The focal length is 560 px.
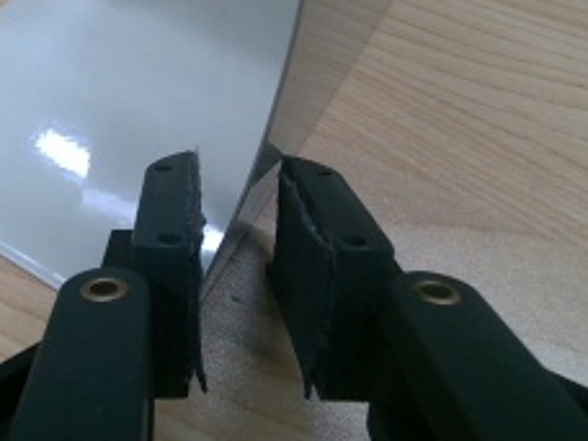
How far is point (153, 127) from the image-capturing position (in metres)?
0.124

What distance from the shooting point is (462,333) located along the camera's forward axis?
64mm

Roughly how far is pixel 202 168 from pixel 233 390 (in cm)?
4.6

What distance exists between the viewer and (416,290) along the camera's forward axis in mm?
71

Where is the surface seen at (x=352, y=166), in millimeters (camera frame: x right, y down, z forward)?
(12, -12, 127)

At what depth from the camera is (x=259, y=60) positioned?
13.7 centimetres

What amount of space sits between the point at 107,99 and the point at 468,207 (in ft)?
0.274

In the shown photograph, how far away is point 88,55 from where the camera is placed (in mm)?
130

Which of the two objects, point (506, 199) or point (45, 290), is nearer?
point (45, 290)

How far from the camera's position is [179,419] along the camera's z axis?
9.7 centimetres

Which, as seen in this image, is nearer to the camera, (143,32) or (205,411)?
(205,411)

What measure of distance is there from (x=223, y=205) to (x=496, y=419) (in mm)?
73

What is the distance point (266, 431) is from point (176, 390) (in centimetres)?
2.8

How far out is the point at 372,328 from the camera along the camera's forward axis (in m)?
0.076

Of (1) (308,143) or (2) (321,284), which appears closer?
(2) (321,284)

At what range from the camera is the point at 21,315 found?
0.100 m

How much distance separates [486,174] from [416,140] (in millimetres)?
16

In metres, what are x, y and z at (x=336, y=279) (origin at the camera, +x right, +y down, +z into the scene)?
(0.005, 0.007, 0.072)

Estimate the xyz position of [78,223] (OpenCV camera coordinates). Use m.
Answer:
(-0.044, 0.001, 0.110)

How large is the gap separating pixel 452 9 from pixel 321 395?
0.118 m

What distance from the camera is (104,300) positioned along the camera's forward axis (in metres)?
0.064

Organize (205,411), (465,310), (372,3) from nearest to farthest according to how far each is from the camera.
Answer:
1. (465,310)
2. (205,411)
3. (372,3)

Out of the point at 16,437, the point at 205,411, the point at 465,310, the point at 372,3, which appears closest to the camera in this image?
the point at 16,437
